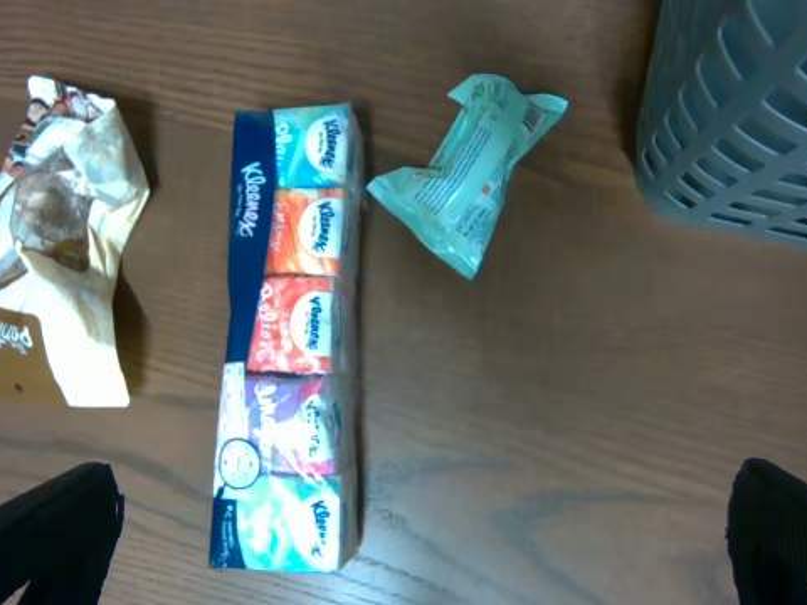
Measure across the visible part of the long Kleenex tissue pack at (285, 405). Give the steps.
Real size ~ 26.1 cm
Opposite edges: (283, 570), (290, 110)
Size in the image = sqrt((290 - 283)**2 + (570 - 110)**2) = 460 px
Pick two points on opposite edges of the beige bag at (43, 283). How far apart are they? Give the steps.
Real size ~ 22.3 cm
Opposite edges: (32, 400), (62, 84)
Size in the image = sqrt((62 - 32)**2 + (400 - 84)**2) = 317 px
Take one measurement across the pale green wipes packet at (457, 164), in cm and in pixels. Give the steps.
Real size ~ 10.9 cm
Opposite edges: (418, 236), (504, 79)
Size in the image = sqrt((504 - 418)**2 + (236 - 79)**2) = 179 px
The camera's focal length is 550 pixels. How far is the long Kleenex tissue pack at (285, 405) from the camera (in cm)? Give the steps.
Depth = focal length * real size / size in the image = 550 * 26.1 / 460 = 31.2 cm
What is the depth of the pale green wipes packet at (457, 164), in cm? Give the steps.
Depth = focal length * real size / size in the image = 550 * 10.9 / 179 = 33.5 cm
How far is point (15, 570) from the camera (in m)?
0.073
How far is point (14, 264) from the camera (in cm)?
35.1
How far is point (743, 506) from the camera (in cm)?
8.9
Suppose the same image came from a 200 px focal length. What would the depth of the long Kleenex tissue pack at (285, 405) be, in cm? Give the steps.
Depth = focal length * real size / size in the image = 200 * 26.1 / 460 = 11.3 cm
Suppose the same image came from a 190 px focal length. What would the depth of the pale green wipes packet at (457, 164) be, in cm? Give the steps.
Depth = focal length * real size / size in the image = 190 * 10.9 / 179 = 11.6 cm
